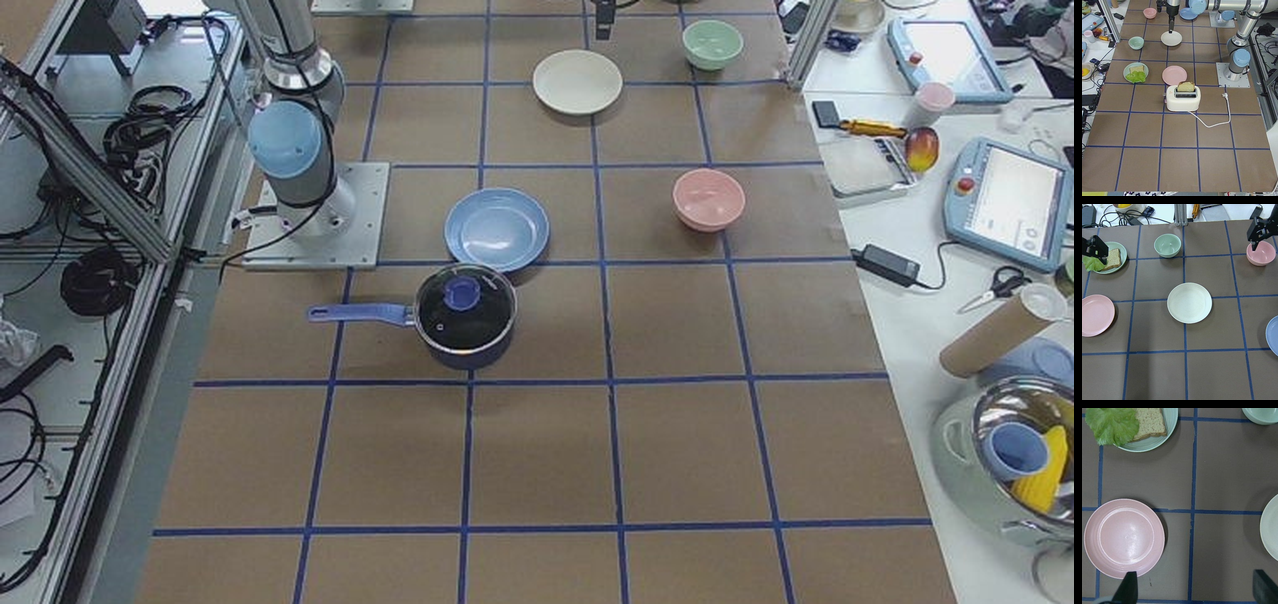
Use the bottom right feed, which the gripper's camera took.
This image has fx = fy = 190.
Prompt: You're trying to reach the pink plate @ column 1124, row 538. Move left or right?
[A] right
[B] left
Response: B

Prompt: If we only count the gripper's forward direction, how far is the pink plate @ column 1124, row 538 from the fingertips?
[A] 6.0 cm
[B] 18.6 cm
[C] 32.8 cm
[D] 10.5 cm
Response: C

